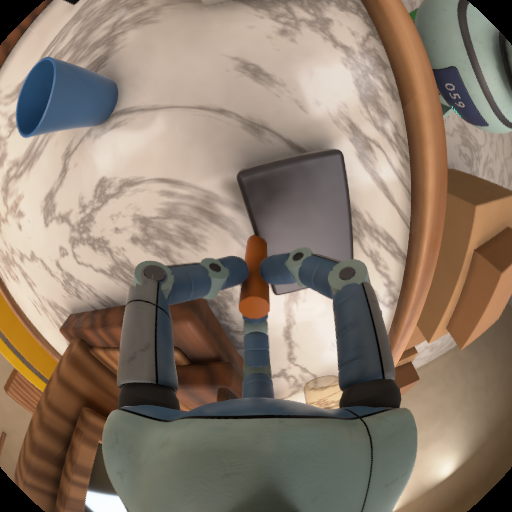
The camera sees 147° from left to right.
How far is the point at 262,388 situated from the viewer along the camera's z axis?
97 millimetres

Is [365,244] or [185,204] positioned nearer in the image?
[185,204]

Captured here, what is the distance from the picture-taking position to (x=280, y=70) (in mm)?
120

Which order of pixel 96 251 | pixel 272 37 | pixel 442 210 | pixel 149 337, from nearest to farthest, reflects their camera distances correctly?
pixel 149 337
pixel 272 37
pixel 442 210
pixel 96 251

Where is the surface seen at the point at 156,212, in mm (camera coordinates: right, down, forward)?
(-104, -45, 187)

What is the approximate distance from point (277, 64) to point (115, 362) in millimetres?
443

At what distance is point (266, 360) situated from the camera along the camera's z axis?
11.8 cm

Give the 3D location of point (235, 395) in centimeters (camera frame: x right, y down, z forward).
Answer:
(-2.3, 15.4, 18.3)

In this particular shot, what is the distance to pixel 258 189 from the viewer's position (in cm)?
14.9

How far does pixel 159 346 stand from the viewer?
5.2 cm

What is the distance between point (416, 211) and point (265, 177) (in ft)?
0.584

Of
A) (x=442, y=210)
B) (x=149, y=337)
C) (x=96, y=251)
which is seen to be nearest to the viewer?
(x=149, y=337)

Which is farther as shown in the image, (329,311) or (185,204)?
(329,311)

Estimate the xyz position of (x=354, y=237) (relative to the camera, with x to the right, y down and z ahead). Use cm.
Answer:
(10.9, -2.0, 20.3)

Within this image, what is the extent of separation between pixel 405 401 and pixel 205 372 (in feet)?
11.924

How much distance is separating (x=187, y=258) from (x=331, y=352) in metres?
0.293

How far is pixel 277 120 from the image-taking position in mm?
146

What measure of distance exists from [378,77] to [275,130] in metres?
0.128

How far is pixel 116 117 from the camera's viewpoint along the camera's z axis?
0.434 ft

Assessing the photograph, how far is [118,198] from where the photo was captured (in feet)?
0.580

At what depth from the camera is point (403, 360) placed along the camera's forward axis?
1.251 m

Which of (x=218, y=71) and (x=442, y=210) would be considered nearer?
(x=218, y=71)

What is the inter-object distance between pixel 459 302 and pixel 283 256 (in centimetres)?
112.5
